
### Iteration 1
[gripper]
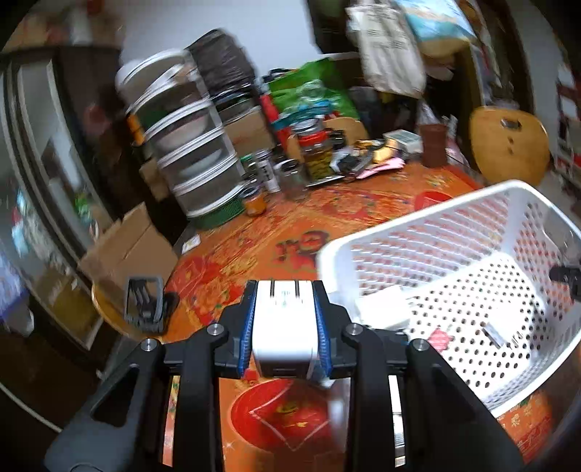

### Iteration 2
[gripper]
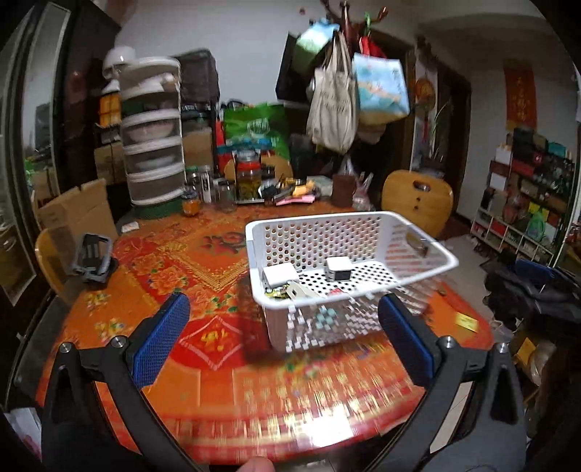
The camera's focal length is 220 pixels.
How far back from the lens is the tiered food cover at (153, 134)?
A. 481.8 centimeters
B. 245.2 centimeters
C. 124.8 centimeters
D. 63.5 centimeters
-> D. 63.5 centimeters
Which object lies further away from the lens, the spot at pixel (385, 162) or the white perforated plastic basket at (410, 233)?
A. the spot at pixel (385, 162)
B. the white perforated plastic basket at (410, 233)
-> A. the spot at pixel (385, 162)
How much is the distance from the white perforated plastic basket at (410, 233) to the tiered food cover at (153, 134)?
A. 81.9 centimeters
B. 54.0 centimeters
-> A. 81.9 centimeters
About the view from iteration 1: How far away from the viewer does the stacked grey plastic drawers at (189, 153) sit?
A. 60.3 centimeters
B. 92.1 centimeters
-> A. 60.3 centimeters
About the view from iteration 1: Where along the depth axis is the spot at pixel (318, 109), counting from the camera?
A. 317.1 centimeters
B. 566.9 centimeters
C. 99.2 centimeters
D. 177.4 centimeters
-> C. 99.2 centimeters
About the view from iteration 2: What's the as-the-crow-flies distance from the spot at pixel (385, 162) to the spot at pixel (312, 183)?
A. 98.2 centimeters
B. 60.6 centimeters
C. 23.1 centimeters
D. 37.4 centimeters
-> B. 60.6 centimeters
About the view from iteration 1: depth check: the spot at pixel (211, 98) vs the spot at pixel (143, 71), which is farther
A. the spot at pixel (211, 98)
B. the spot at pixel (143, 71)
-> A. the spot at pixel (211, 98)
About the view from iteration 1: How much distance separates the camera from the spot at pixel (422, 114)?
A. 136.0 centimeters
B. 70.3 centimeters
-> B. 70.3 centimeters
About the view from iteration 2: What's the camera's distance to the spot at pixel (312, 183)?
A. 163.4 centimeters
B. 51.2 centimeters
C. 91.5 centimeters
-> C. 91.5 centimeters
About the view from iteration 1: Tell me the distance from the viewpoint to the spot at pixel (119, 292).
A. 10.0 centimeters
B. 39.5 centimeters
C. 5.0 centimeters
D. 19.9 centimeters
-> B. 39.5 centimeters
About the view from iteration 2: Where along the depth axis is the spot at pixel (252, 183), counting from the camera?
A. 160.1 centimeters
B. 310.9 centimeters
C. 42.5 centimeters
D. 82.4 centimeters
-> D. 82.4 centimeters
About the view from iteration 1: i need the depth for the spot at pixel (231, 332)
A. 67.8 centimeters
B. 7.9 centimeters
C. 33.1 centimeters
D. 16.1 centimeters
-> B. 7.9 centimeters
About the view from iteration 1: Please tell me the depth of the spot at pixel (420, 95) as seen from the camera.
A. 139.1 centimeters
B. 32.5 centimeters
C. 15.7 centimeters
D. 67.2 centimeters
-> D. 67.2 centimeters
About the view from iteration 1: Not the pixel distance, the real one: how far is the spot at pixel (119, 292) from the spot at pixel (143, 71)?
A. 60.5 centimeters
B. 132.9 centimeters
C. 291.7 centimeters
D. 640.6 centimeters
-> A. 60.5 centimeters
